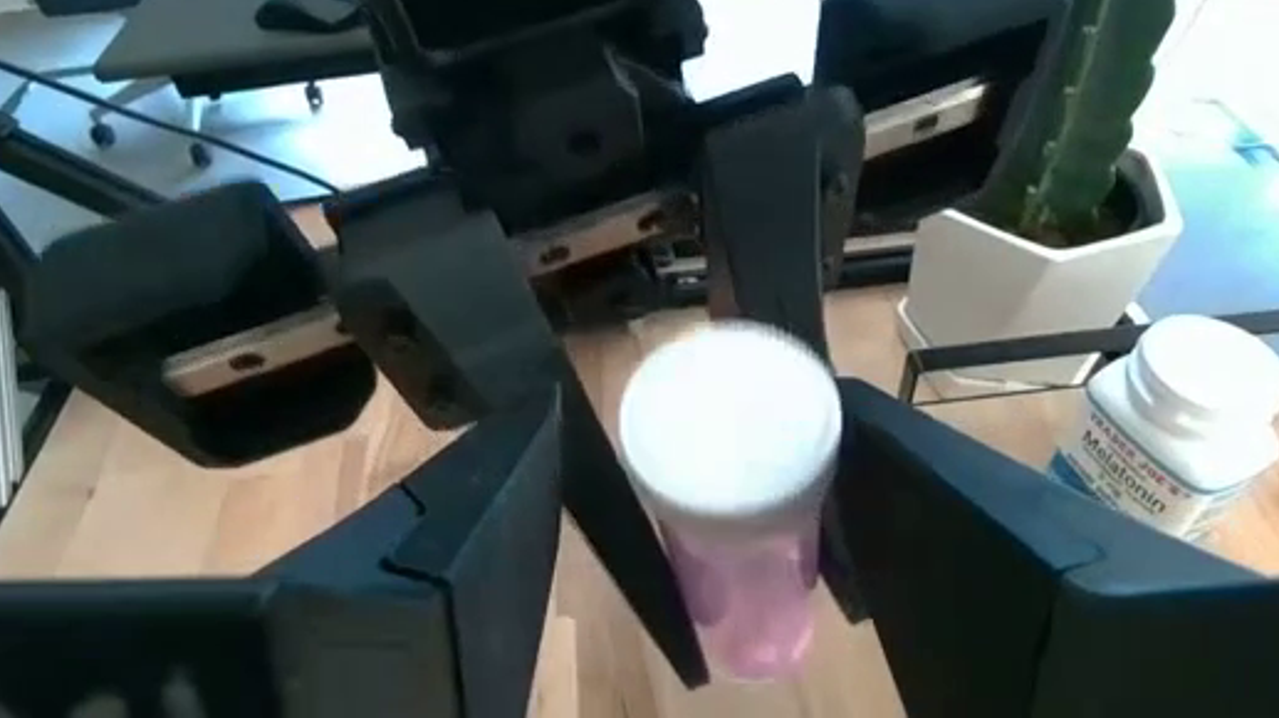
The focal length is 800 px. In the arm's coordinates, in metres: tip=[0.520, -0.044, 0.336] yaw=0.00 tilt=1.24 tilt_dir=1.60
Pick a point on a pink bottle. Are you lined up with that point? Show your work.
Pink bottle: pixel (728, 399)
Where the gripper would land if lowered vertically: (712, 411)
Error right in the picture ≈ 0.002 m
Error up in the picture ≈ -0.008 m
Picture right, in the arm's axes = (cos(yaw), sin(yaw)) = (cos(0.00), sin(0.00)) = (1.000, 0.000)
Picture up, in the arm's axes = (-sin(yaw), cos(yaw)) = (0.000, 1.000)
Move = error right × picture right + error up × picture up = 0.002 × (1.000, 0.000) + (-0.008) × (0.000, 1.000) = (0.002, -0.008) m
Goal = tip + move = (0.520, -0.044) + (0.002, -0.008) = (0.522, -0.052) m
Distance to move = √(0.002² + (-0.008)²) = 0.008 m
Lined up (within 0.02 m)? 0.008 < 0.02, so yes
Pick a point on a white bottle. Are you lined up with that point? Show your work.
White bottle: pixel (1168, 446)
Where the gripper would land if lowered vertically: (712, 411)
Error right in the picture ≈ 0.146 m
Error up in the picture ≈ 0.083 m, ignoring height (the point only appears below the landing spot because of the viewpoint)
Picture right, in the arm's axes = (cos(yaw), sin(yaw)) = (cos(0.00), sin(0.00)) = (1.000, 0.000)
Picture up, in the arm's axes = (-sin(yaw), cos(yaw)) = (0.000, 1.000)
Move = error right × picture right + error up × picture up = 0.146 × (1.000, 0.000) + 0.083 × (0.000, 1.000) = (0.146, 0.083) m
Goal = tip + move = (0.520, -0.044) + (0.146, 0.083) = (0.666, 0.039) m
Distance to move = √(0.146² + 0.083²) = 0.168 m
Lined up (within 0.02 m)? 0.168 ≥ 0.02, so no
